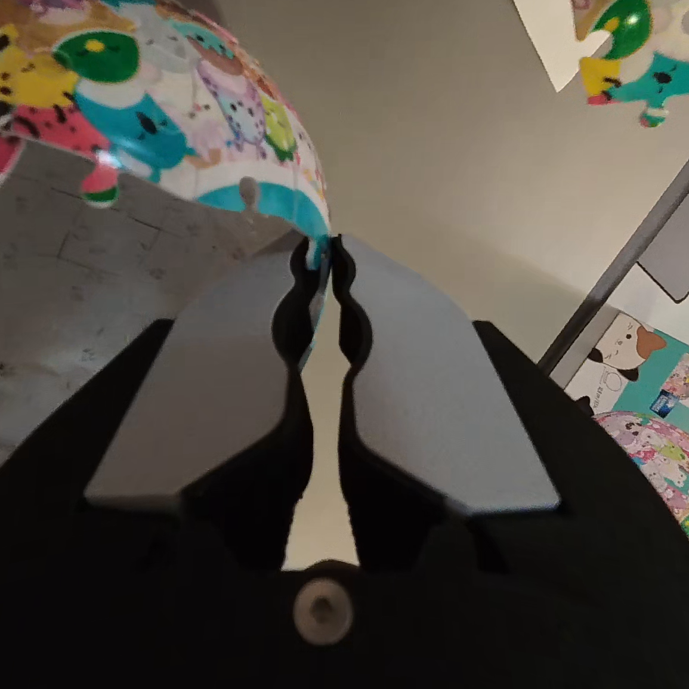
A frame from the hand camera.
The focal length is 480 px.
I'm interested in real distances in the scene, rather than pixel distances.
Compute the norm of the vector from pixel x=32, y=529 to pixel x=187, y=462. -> 0.8 inches
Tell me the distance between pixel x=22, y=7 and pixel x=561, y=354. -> 15.1 inches
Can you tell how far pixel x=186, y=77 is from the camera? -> 3.3 inches
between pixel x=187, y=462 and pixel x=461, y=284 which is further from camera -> pixel x=461, y=284
